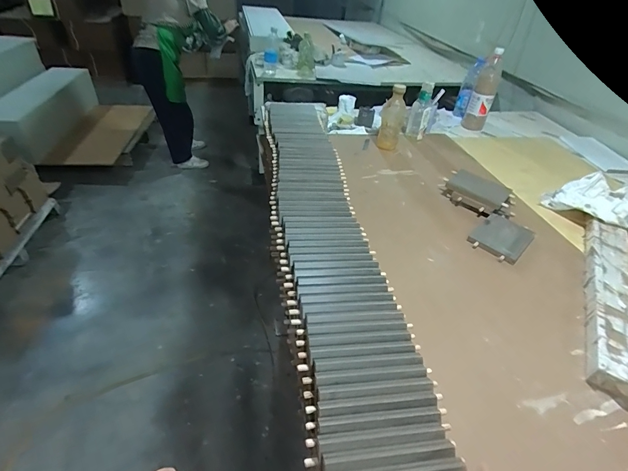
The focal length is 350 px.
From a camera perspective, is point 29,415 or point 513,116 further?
point 513,116

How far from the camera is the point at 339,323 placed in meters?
0.546

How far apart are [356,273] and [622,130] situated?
1.569m

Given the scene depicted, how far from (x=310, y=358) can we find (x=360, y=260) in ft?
0.720

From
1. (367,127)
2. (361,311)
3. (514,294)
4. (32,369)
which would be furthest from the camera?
(32,369)

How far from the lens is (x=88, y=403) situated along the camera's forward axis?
144.0 cm

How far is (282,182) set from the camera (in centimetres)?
83.0

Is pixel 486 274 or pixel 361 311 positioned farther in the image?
pixel 486 274

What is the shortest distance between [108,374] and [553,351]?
64.68 inches

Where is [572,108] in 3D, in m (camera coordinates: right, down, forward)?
(1.229, -0.604, 1.679)

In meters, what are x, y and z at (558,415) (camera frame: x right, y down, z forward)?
(0.387, 0.285, 0.558)

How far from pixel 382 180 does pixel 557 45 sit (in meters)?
1.384

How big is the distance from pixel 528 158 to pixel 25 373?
7.488 feet

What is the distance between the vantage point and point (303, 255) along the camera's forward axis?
2.151 feet

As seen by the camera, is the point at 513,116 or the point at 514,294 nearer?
the point at 514,294

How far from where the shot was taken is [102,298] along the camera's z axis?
1.934m

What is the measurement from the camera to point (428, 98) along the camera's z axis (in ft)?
4.094

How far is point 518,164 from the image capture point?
128.8 cm

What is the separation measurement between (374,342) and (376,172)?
0.700 meters

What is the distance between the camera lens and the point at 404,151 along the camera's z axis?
4.064 ft

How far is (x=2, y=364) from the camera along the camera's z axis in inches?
63.01

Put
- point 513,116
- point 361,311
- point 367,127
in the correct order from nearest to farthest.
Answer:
point 361,311
point 367,127
point 513,116

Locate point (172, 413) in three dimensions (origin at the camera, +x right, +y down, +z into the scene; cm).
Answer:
(-57.1, 71.7, 142.3)
